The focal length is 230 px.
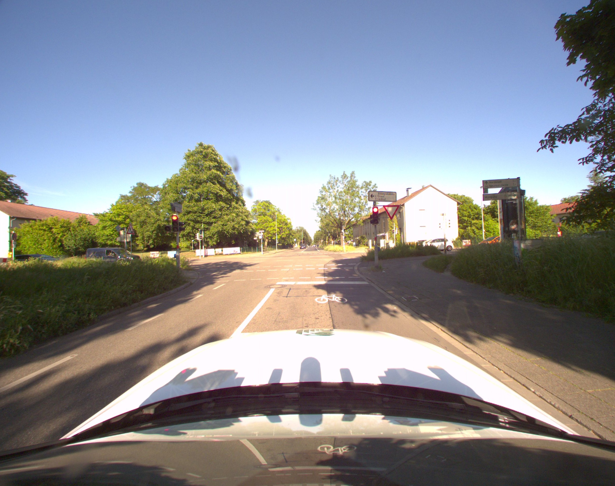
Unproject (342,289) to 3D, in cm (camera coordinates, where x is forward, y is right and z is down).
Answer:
(735, 96, 151)

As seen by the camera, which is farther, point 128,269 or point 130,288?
point 128,269

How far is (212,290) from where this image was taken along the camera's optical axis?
7924 mm

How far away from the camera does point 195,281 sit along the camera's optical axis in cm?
1071

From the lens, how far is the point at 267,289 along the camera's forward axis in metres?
7.54

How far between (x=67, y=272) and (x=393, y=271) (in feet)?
38.4

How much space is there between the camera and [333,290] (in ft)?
23.4

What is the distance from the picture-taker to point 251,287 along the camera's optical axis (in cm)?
819

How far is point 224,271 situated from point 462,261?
38.9 feet

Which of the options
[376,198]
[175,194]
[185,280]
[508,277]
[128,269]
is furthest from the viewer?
[175,194]

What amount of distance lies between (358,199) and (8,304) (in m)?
38.9

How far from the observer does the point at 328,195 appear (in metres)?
41.7

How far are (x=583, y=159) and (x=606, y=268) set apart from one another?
183 inches

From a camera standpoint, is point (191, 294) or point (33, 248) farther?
point (33, 248)

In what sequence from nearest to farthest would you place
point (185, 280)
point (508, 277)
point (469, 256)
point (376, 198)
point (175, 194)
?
1. point (508, 277)
2. point (469, 256)
3. point (185, 280)
4. point (376, 198)
5. point (175, 194)

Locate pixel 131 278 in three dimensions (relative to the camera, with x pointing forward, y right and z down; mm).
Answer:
(6914, -5423, 1094)

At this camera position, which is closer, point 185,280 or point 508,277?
point 508,277

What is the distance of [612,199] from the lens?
623 cm

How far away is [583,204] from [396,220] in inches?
1149

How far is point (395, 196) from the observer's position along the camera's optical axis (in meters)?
11.5

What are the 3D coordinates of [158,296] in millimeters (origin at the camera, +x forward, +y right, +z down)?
(7206, -4807, 1683)

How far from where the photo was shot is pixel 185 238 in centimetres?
3218

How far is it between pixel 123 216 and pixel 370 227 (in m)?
48.1
